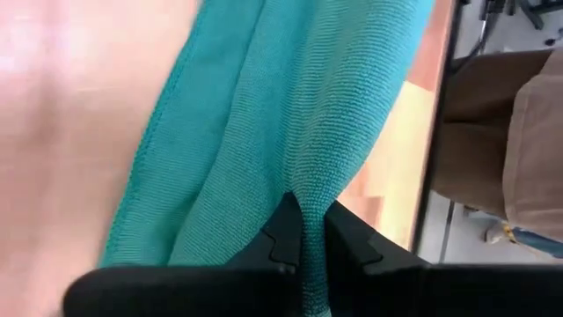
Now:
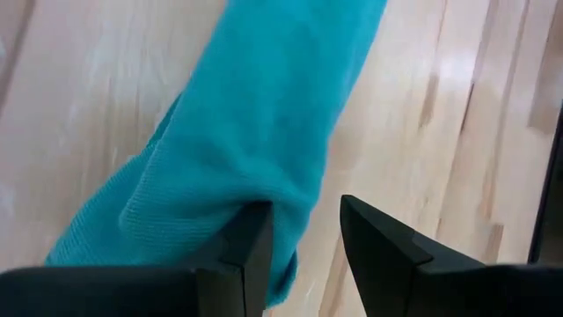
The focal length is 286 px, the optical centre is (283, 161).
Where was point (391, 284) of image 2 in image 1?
on the gripper
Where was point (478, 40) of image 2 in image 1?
out of view
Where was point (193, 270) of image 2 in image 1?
on the gripper
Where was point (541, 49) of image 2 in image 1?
out of view
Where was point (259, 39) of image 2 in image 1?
out of view
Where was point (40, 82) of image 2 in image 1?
out of view
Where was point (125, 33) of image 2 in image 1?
out of view
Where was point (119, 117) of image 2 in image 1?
out of view
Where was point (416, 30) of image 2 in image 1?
out of view
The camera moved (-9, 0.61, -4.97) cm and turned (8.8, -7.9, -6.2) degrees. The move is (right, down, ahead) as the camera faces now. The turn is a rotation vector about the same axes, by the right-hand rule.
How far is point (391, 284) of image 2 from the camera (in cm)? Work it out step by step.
In image 1: it moves with the camera, so can't triangulate
Depth ≈ 6.8 cm
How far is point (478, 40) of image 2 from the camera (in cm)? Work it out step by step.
In image 1: out of view, so can't triangulate
Depth ≈ 22.5 cm
